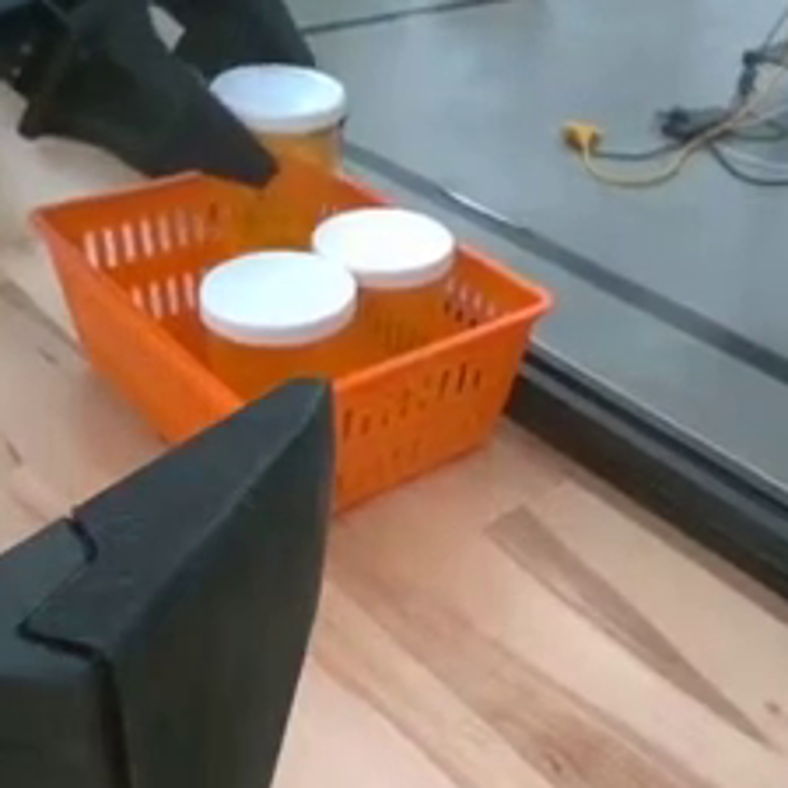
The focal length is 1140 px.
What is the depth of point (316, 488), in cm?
9.5
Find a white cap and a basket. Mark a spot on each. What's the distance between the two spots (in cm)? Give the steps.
White cap: pixel (278, 302), depth ~ 32.6 cm
Basket: pixel (138, 239), depth ~ 41.6 cm
Difference in the image plane ~ 7.0 cm
Depth difference = 41.6 - 32.6 = 9.0 cm
Straight-line distance = sqrt(difference in the image plane**2 + depth difference**2) = sqrt(7.0**2 + 9.0**2) = 11.4 cm
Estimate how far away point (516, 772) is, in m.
0.271
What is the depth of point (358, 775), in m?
0.267
